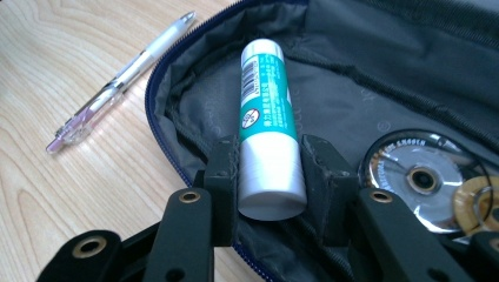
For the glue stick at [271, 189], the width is 21 millimeters.
